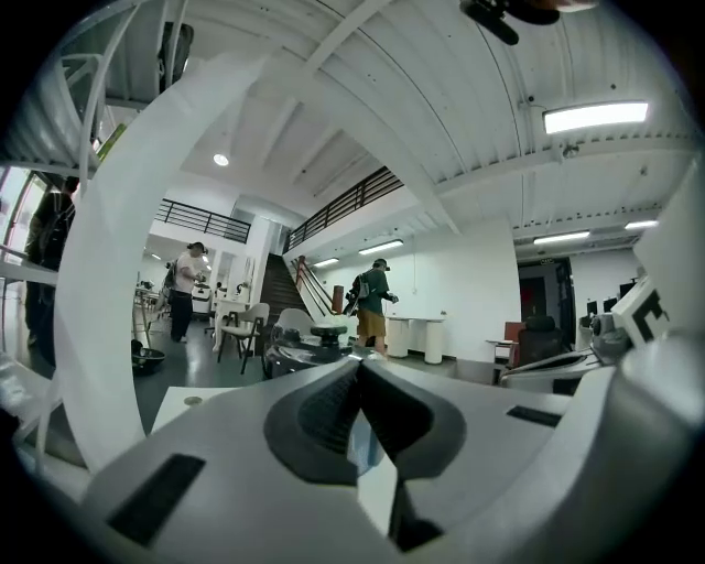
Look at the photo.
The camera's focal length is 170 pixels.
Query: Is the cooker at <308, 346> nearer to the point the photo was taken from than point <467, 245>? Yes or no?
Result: yes
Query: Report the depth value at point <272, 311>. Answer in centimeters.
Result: The camera is 327.7 cm from point <272, 311>.
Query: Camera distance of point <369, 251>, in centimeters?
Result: It's about 378.4 cm away.
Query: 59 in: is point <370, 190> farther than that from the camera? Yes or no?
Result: yes
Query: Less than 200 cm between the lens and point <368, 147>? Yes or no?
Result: yes
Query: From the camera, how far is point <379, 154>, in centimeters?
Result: Point <379, 154> sits about 146.9 cm away.
